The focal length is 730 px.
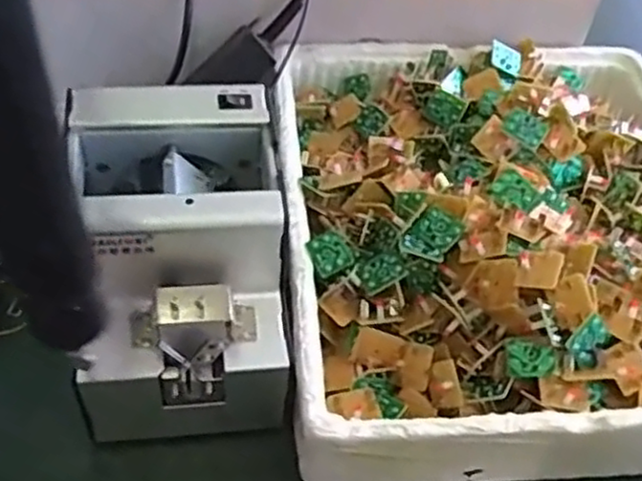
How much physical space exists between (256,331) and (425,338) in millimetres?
117

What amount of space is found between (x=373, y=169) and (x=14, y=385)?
318 mm

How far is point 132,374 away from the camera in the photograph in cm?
40.6

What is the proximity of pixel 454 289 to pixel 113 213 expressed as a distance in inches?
8.64

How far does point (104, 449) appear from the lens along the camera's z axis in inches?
18.41

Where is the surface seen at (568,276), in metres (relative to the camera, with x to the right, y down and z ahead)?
(0.152, 0.024, 0.452)

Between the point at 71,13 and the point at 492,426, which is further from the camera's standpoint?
the point at 71,13

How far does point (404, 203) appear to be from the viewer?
51.6 centimetres

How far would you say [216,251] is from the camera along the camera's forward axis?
43.2cm

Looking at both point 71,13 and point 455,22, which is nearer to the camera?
point 71,13

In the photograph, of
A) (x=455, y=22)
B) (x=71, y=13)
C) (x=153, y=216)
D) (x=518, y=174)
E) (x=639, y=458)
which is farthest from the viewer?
(x=455, y=22)

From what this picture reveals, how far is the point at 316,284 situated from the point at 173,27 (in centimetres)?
26.8

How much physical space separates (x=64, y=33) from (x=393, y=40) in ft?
0.925

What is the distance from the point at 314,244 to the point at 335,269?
24mm

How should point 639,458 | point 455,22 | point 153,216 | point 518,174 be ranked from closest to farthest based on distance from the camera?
point 153,216 → point 639,458 → point 518,174 → point 455,22

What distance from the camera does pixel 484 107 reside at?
61.1 centimetres

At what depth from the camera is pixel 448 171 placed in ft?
1.820

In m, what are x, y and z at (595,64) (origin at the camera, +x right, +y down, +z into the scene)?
(0.251, -0.157, 0.695)

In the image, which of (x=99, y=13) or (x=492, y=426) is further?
(x=99, y=13)

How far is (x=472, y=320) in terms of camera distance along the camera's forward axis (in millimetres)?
466

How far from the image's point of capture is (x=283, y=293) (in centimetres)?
46.1

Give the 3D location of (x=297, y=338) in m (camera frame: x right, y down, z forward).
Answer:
(-0.014, 0.060, 0.437)

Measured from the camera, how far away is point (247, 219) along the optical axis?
1.364ft
